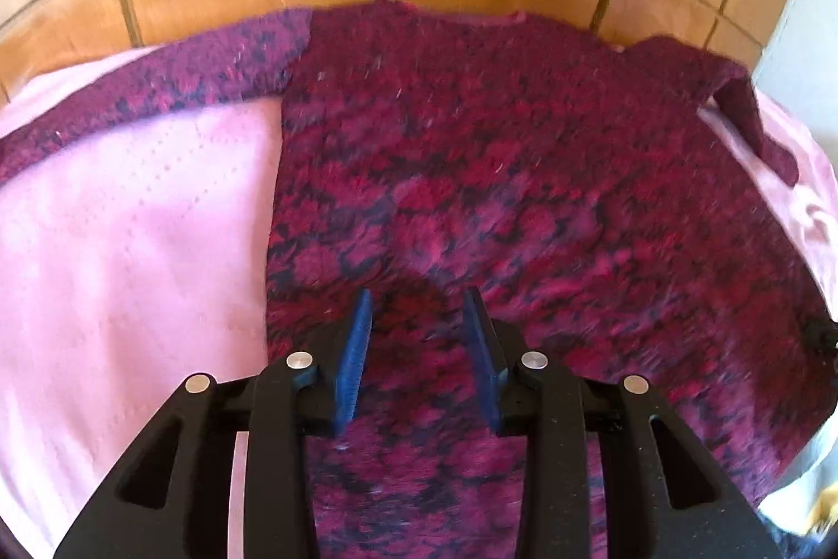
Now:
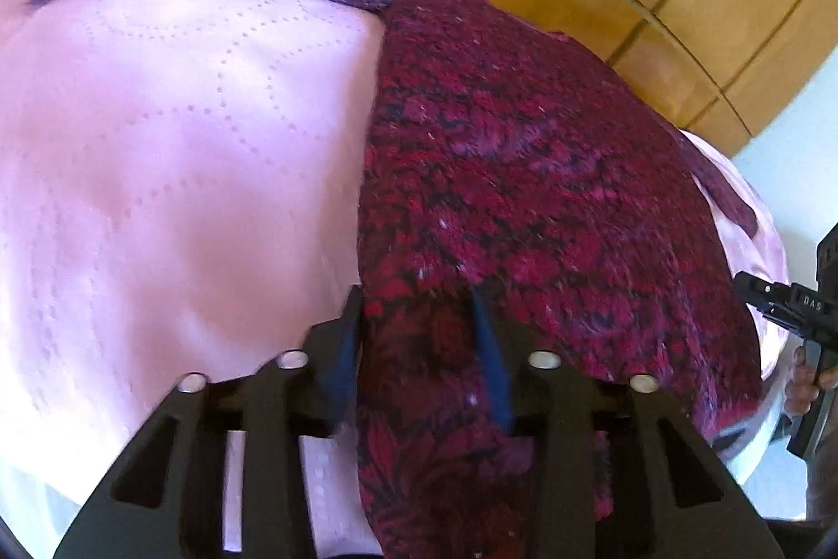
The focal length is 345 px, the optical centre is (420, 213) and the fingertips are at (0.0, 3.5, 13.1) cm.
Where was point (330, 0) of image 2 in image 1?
[229, 102]
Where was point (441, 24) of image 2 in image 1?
[345, 93]
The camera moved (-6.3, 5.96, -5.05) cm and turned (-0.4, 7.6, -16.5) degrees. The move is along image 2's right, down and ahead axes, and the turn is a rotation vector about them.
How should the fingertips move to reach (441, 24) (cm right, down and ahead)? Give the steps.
Match in image 1: (345, 93)
Lens distortion: noticeable, but triangulation still works here
With the camera's turn undone = (345, 93) rotated by (0.4, -7.6, 16.5) degrees = (335, 63)
Parallax in x = 335 - 441 = -106 px
Pixels from centre = 335 - 420 = -85 px
Depth = (focal length * move right - pixels from centre * move ahead) / parallax = (345 * (-6.3) - (-85) * (-5.05)) / (-106) = (-2173.5 - 429.25) / (-106) = -2602.75 / (-106) = 24.6 cm
Right of the camera ~ 1.7 cm
Down from the camera ~ -15.2 cm
From the fingertips = (right, down, depth) - fingertips = (1.7, -15.2, 24.6) - (0.0, 3.5, 13.1) = (1.7, -18.7, 11.5) cm
Between the fingers? no
